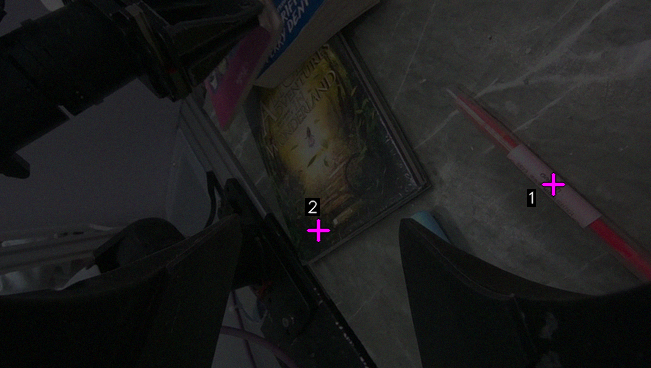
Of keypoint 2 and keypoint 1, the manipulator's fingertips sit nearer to keypoint 1.
